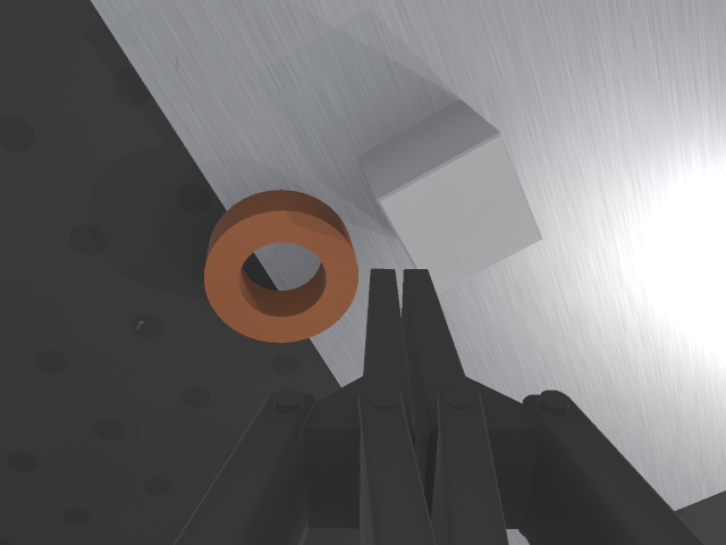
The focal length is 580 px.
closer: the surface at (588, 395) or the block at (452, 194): the block at (452, 194)
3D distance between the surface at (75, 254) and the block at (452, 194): 5.6 inches
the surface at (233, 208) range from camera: 8.4 inches
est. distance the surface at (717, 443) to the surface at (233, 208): 11.9 inches
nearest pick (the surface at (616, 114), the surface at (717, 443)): the surface at (616, 114)
